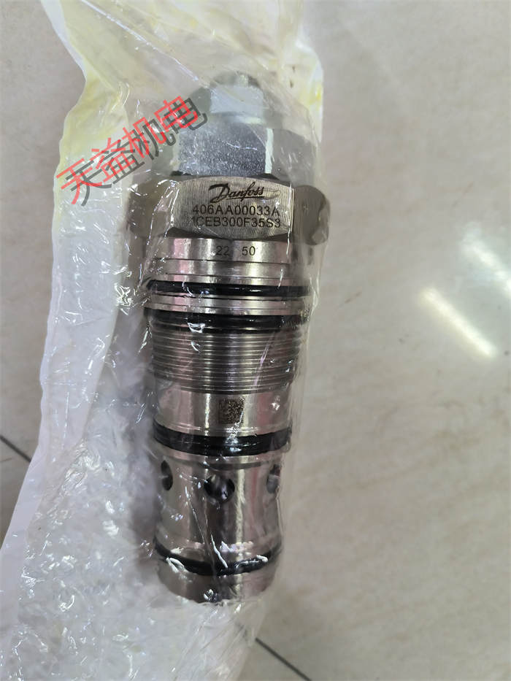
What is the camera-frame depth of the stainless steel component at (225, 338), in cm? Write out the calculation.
Edges: (258, 86), (182, 598)
Real size parallel to the image plane ≈ 13.6 cm
Apparent size = sqrt((258 - 182)^2 + (598 - 86)^2) = 518 px
Focal length ≈ 530 px
Distance = focal length * real size / apparent size = 530 * 13.6 / 518 = 13.9 cm
